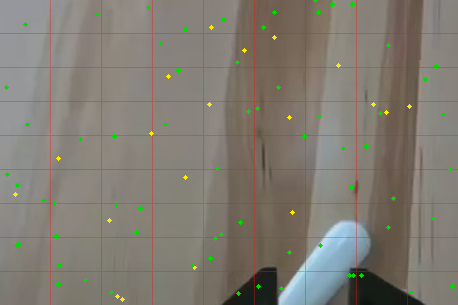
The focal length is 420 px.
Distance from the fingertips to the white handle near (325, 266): 2.4 inches.
